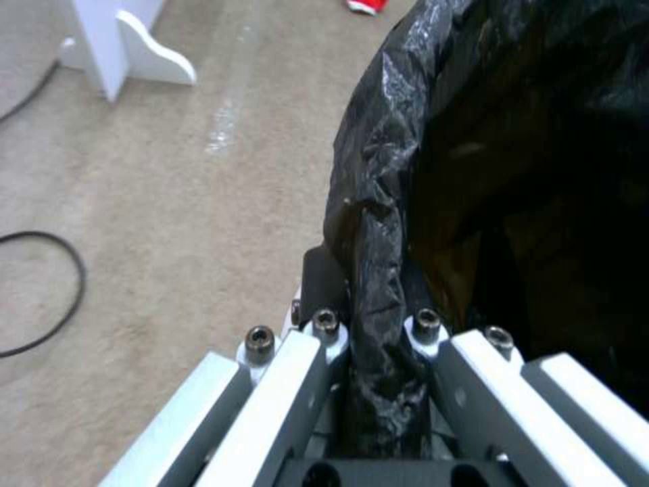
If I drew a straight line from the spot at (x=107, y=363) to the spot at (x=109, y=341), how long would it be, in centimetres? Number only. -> 3
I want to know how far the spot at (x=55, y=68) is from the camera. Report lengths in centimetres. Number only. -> 73
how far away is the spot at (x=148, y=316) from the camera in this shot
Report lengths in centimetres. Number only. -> 51
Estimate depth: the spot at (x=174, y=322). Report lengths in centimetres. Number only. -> 52
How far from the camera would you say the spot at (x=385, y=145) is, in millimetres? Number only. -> 109
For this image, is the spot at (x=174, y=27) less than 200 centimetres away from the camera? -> yes
